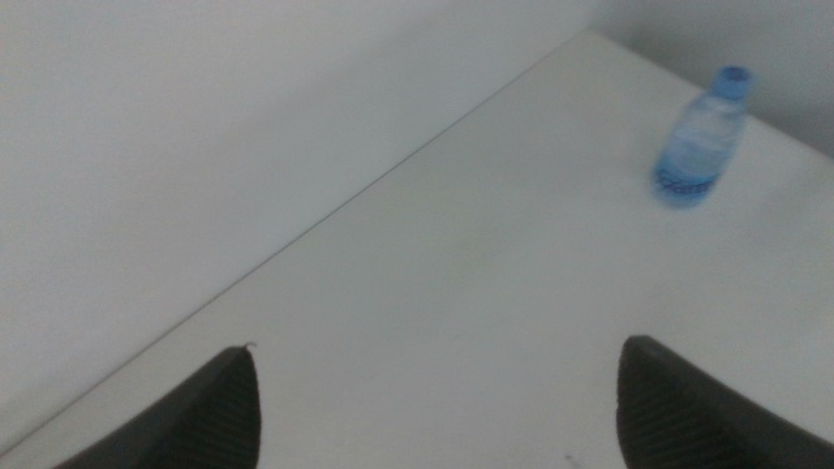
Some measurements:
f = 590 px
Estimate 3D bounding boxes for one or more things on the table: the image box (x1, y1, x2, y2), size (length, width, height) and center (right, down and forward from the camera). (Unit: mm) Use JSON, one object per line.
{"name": "blue plastic bottle", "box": [653, 66, 752, 207], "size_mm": [57, 38, 165], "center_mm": [276, -84, 586]}

